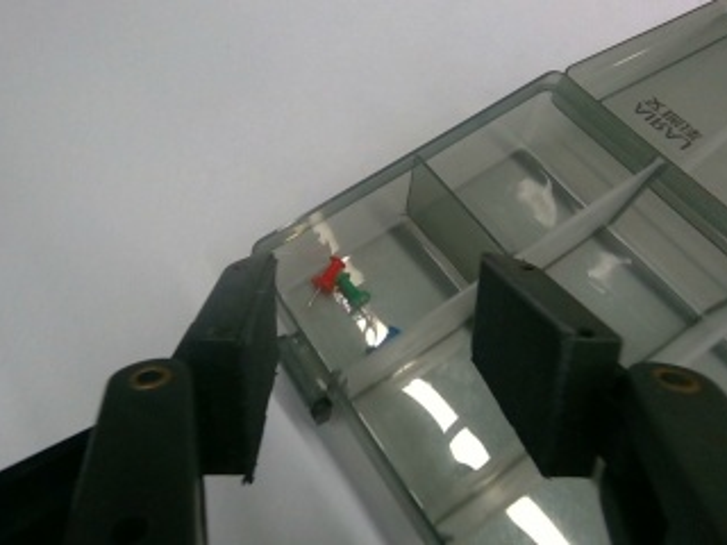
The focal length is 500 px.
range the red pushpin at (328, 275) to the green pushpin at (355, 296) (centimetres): 1.3
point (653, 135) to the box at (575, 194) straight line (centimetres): 4.0
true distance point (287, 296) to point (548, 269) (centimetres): 10.0
